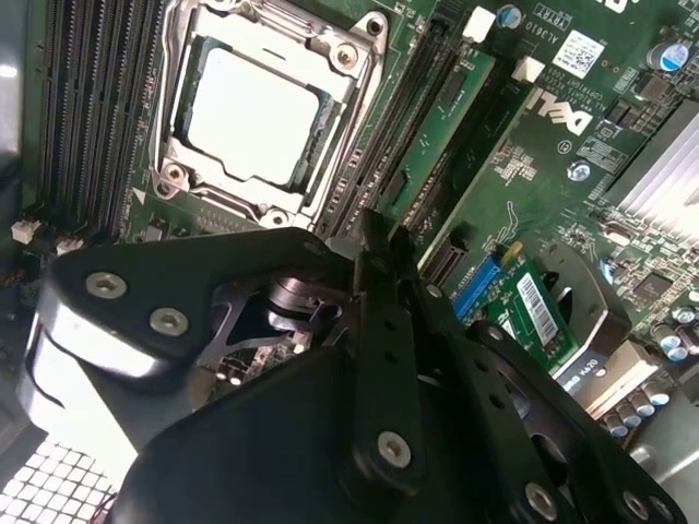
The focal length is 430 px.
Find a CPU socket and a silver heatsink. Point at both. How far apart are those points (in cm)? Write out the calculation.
CPU socket: pixel (268, 86), depth ~ 15.6 cm
Silver heatsink: pixel (656, 191), depth ~ 15.5 cm
Difference across the image ~ 14.6 cm
Depth difference = 15.6 - 15.5 = 0.1 cm
Straight-line distance = sqrt(difference across the image**2 + depth difference**2) = sqrt(14.6**2 + 0.1**2) = 14.6 cm
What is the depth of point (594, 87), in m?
0.15
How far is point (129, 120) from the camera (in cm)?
17.2
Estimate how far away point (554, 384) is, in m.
0.11
